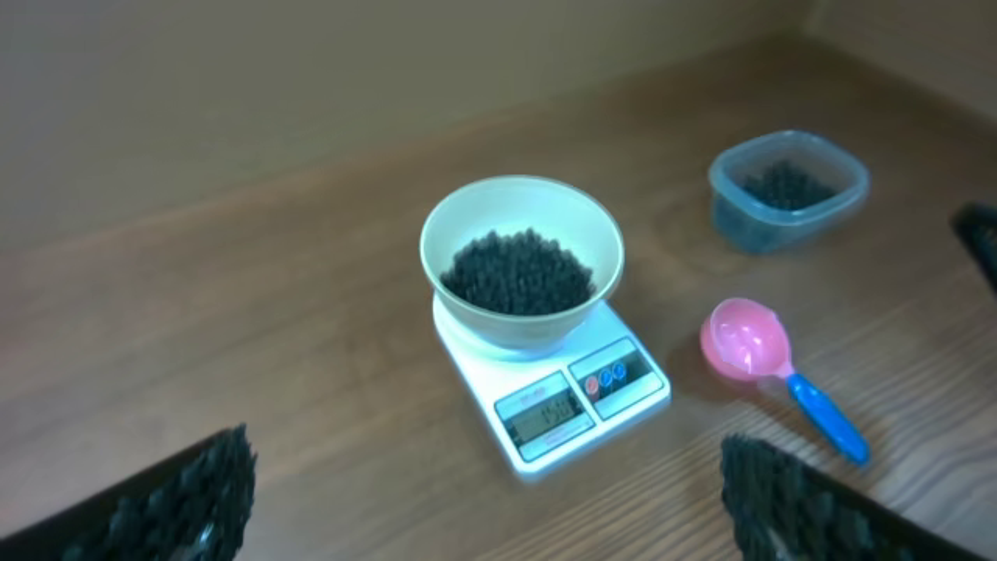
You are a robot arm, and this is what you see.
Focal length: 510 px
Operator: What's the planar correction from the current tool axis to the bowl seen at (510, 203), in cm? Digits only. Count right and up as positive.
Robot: (0.9, -7.4)
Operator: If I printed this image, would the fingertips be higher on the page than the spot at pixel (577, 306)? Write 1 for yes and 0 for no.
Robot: 0
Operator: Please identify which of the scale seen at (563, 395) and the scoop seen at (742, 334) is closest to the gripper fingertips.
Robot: scale
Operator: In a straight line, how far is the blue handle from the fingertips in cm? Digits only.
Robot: 41.5
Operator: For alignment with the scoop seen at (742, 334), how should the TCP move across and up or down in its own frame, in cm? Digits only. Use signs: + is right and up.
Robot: (22.5, -17.8)
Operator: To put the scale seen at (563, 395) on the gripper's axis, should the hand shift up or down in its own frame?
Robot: down
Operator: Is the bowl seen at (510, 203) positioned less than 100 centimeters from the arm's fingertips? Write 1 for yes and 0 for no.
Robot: 1
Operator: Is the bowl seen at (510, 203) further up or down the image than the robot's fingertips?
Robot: up
